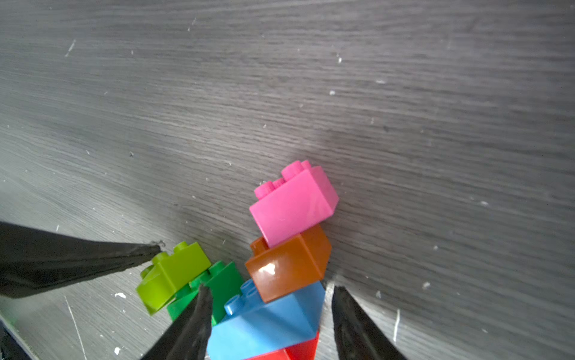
is the lime square brick at x=172, y=270 more right than the gripper fingers
Yes or no?
Answer: no
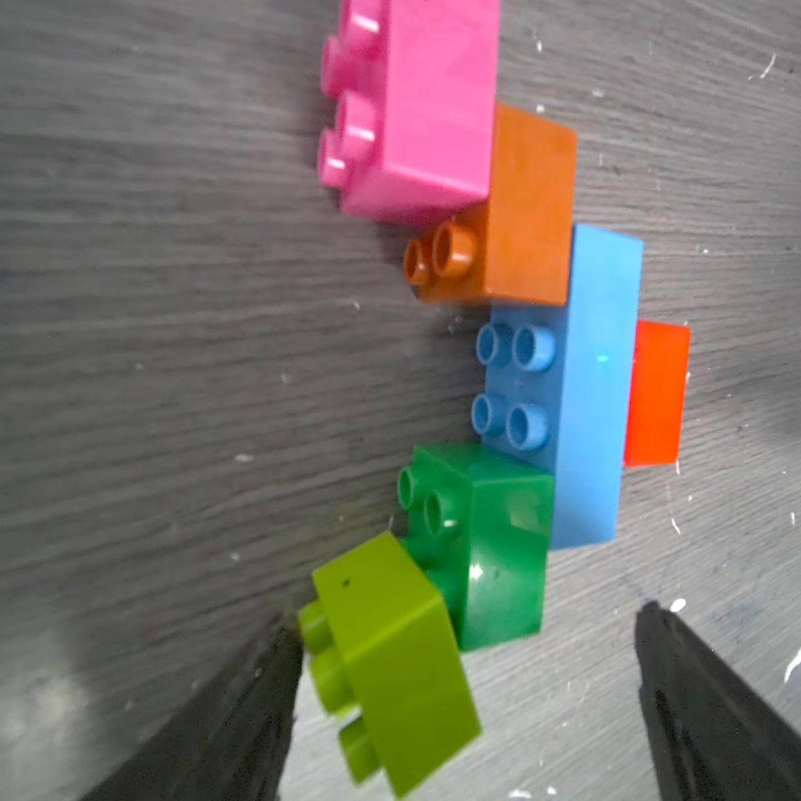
is the longer blue brick at x=557, y=354 more right than the gripper fingers
Yes or no?
Answer: yes
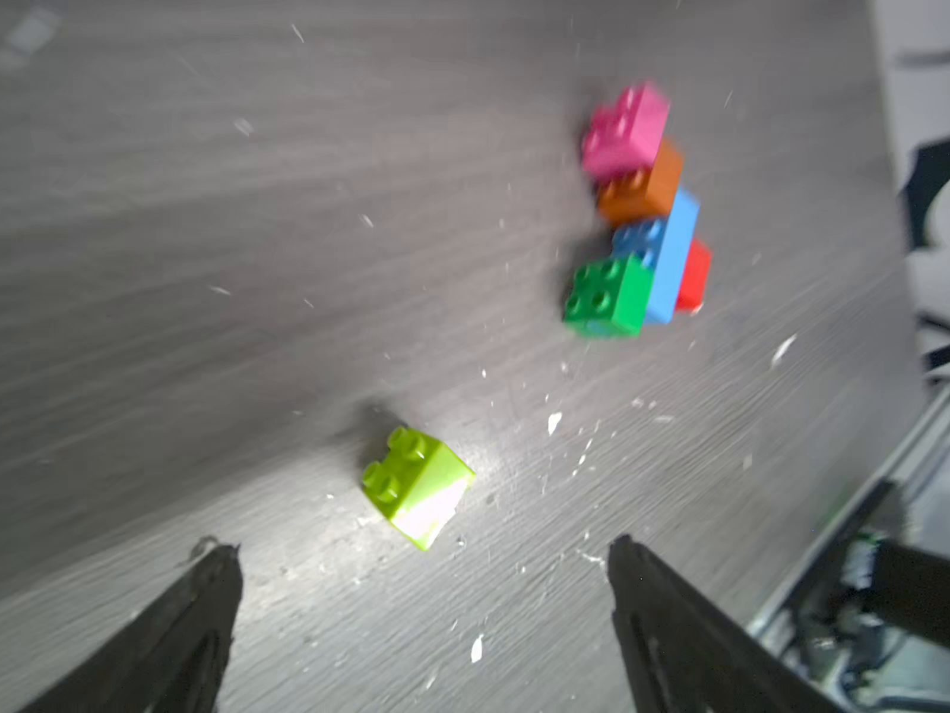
is the green brick at x=606, y=305 more right than the gripper fingers
Yes or no?
Answer: yes
